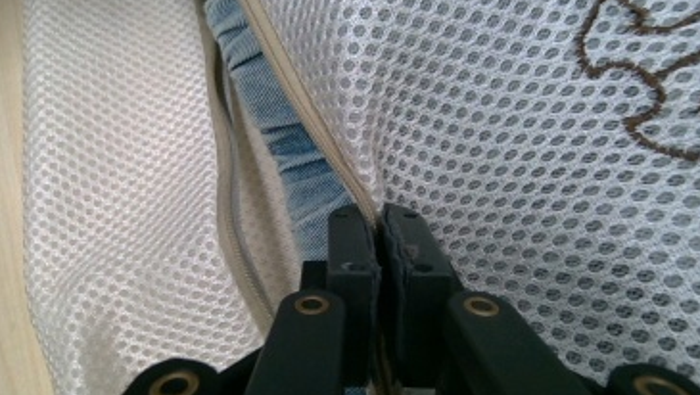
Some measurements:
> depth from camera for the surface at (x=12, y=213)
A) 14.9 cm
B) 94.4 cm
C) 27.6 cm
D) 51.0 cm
A)
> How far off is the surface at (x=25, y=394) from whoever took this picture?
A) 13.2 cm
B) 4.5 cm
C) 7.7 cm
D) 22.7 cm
A)
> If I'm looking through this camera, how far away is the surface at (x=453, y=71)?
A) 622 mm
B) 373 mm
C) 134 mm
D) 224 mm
C)
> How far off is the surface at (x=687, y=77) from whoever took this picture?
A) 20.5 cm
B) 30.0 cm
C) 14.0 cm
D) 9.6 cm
D)
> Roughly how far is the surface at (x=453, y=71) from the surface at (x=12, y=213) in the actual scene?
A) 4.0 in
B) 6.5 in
B)
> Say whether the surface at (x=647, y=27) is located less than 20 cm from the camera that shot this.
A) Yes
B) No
A)
